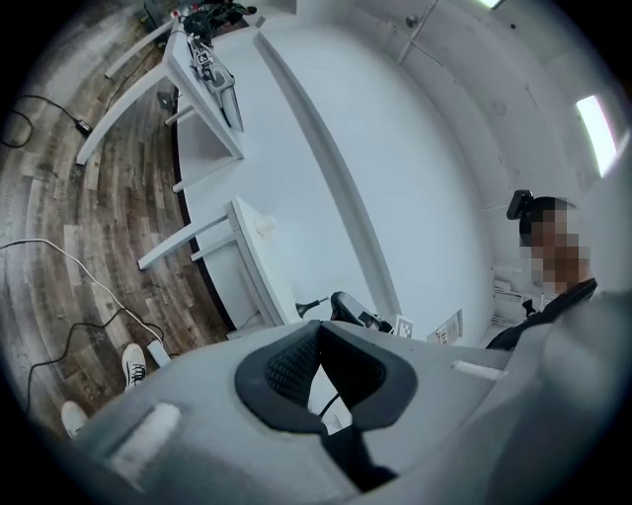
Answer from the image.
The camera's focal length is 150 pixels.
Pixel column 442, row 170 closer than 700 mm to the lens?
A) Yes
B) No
B)
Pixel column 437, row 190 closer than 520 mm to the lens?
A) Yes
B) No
B)
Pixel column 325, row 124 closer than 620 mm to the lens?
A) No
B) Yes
A)
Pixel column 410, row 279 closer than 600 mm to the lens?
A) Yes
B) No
B)
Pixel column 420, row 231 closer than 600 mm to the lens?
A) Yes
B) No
B)
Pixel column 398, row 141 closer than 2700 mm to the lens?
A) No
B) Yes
B)
